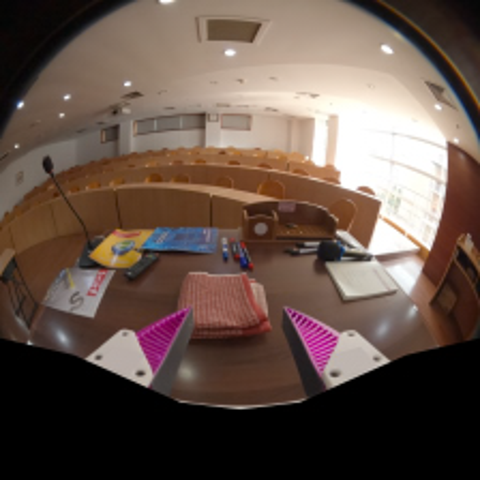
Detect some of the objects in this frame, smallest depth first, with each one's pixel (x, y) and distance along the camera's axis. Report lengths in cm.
red checkered cloth: [223, 305], 39.8 cm
white notebook: [352, 279], 52.2 cm
black remote control: [148, 258], 56.5 cm
yellow book: [121, 249], 61.1 cm
black microphone: [328, 251], 62.0 cm
wooden desk organizer: [260, 219], 69.2 cm
blue book: [163, 238], 70.3 cm
wooden chair: [343, 211], 207.6 cm
wooden chair: [271, 189], 262.3 cm
wooden chair: [223, 181], 270.0 cm
wooden chair: [93, 185], 287.2 cm

